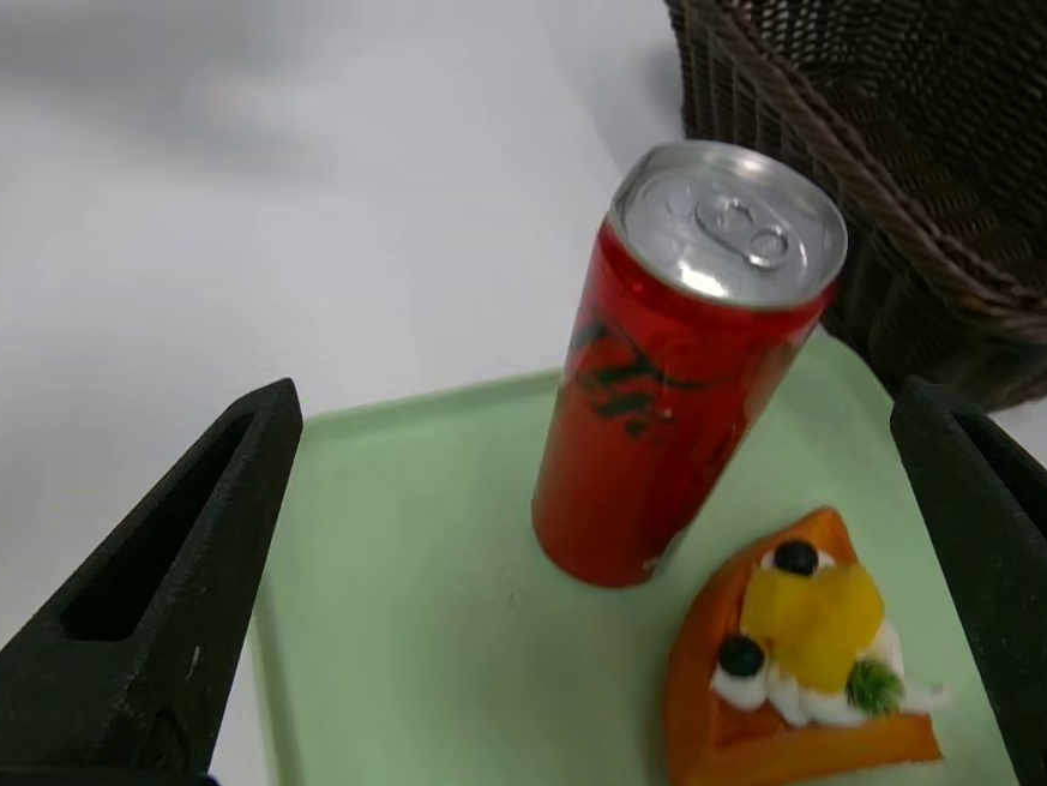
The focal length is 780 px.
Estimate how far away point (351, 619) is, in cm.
26.7
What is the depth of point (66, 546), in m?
0.274
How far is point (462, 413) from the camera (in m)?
0.322
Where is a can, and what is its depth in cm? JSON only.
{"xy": [720, 238], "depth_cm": 17.2}
